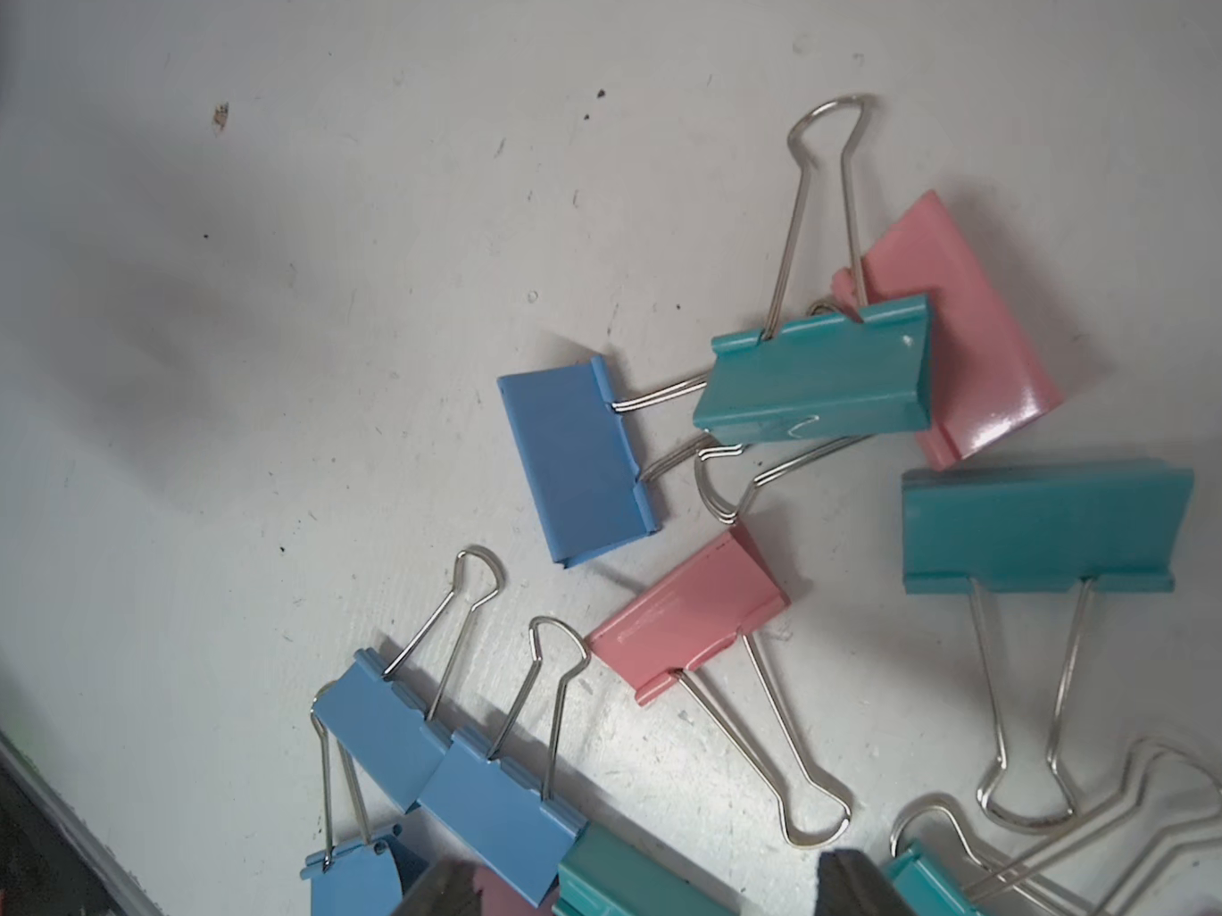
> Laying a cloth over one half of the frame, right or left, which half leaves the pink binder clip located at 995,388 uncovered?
left
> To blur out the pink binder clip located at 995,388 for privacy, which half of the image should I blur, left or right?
right
